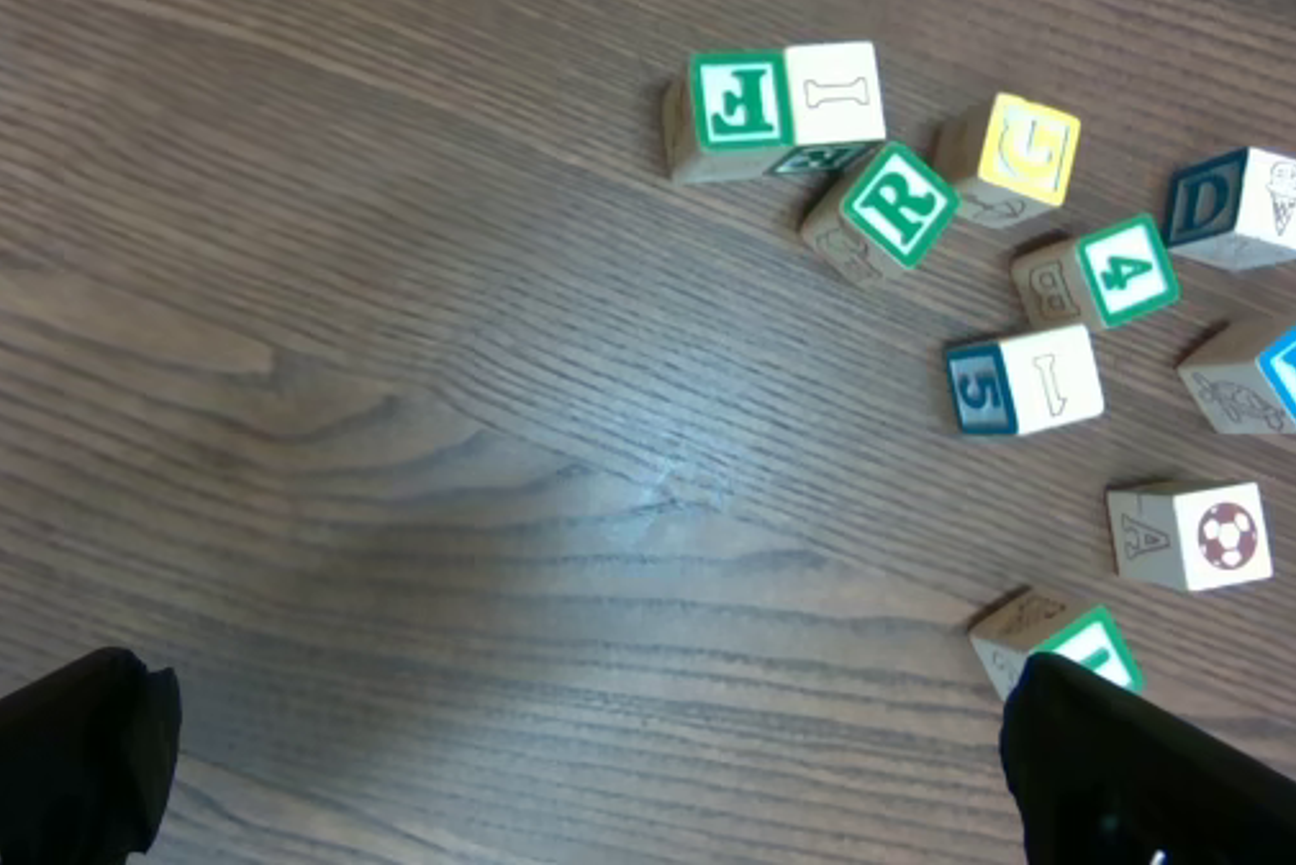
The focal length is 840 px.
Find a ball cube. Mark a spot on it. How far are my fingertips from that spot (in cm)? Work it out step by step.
Where the fingertips would meet: at (550, 700), depth ~ 9.5 cm
Ball cube: at (1186, 527), depth ~ 25.9 cm
Forward = object depth - fingertip depth = 25.9 - 9.5 = 16.4 cm
Right of the fingertips ~ 19.8 cm
Down from the fingertips ~ 0.5 cm
Distance = sqrt(forward**2 + right**2 + down**2) = sqrt(16.4**2 + 19.8**2 + 0.5**2) = 25.7 cm
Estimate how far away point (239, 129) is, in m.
0.26
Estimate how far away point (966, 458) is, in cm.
28.2
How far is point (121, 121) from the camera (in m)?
0.25
